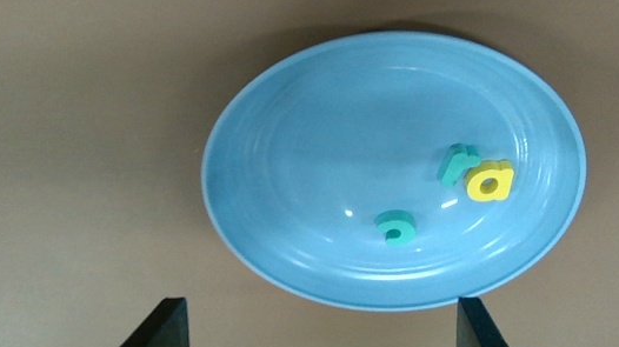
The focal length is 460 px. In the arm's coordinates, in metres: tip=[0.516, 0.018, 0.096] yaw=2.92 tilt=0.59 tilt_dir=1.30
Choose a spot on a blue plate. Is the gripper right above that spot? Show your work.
Blue plate: pixel (334, 141)
Going straight down, the gripper lands at: (337, 137)
Gap right in the image ~ -0.001 m
Gap up in the image ~ -0.003 m
Image right, in the arm's axes = (cos(yaw), sin(yaw)) = (cos(2.92), sin(2.92)) = (-0.976, 0.220)
Image up, in the arm's axes = (-sin(yaw), cos(yaw)) = (-0.220, -0.976)
Move = gap right * image right + gap up * image up = -0.001 * (-0.976, 0.220) + (-0.003) * (-0.220, -0.976) = (0.002, 0.003) m
New position = tip + move = (0.516, 0.018) + (0.002, 0.003) = (0.518, 0.021) m
Distance to move = sqrt(0.002**2 + 0.003**2) = 0.004 m
Lined up (within 0.02 m)? 0.004 < 0.02, so yes
